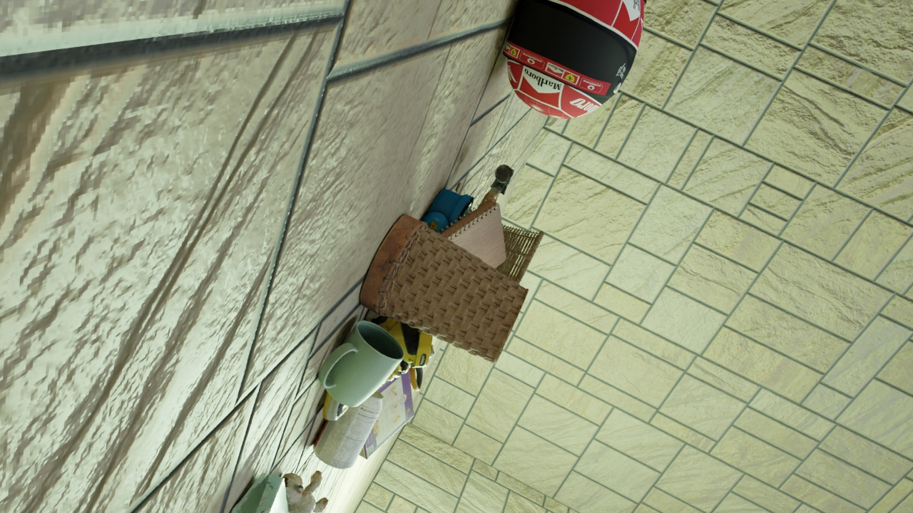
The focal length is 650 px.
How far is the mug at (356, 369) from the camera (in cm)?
92.7
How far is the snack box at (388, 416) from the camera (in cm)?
127.7
